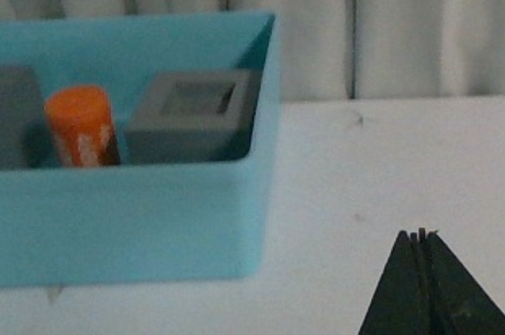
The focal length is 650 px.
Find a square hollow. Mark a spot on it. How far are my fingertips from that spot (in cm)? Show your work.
Where the fingertips would meet: at (390, 246), depth: about 10.0 cm
Square hollow: at (193, 117), depth: about 46.5 cm
Ahead = object depth - fingertip depth = 46.5 - 10.0 = 36.5 cm
Right of the fingertips: about -11.3 cm
Down from the fingertips: about -1.0 cm
Straight-line distance = sqrt(ahead^2 + right^2 + down^2) = sqrt(36.5^2 + (-11.3)^2 + (-1.0)^2) = 38.2 cm
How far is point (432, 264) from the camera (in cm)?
8.9
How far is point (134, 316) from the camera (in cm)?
42.0
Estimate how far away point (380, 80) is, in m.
0.640
